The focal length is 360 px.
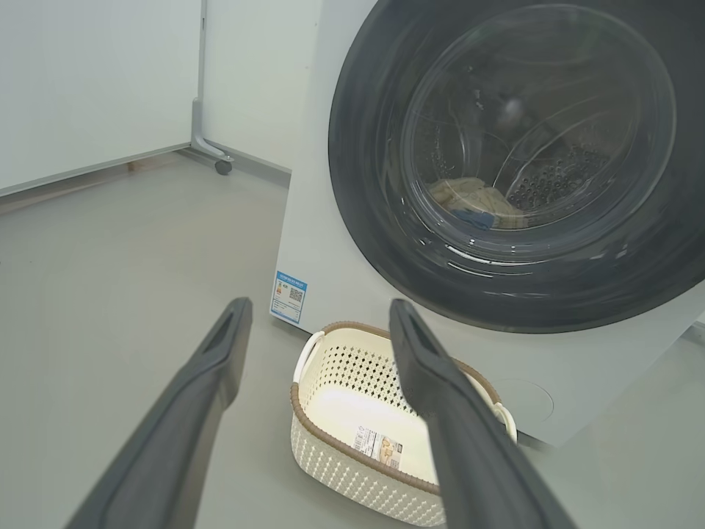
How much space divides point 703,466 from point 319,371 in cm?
77.3

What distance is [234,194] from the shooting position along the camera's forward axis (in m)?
1.211

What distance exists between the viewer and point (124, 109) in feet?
3.282

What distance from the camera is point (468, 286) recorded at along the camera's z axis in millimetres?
510

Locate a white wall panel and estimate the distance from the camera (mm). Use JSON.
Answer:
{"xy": [33, 88], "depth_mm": 760}

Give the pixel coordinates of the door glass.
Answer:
[539, 139]

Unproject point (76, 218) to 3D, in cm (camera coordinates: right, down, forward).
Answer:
(-73.7, -12.2, 87.8)

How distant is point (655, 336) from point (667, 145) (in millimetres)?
246

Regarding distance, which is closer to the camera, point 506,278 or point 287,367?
point 506,278

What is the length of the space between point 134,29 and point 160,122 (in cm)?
29.0

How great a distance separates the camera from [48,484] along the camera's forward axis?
41.1cm

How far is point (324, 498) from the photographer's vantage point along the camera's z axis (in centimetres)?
49.6

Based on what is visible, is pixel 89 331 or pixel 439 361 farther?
pixel 89 331

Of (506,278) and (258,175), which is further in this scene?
(258,175)

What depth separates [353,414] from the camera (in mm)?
608

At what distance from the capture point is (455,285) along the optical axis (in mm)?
514

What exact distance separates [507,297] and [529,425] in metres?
0.277

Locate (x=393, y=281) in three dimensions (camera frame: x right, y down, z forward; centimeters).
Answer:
(6.0, 2.6, 54.1)

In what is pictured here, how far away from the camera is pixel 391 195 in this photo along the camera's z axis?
0.510 metres
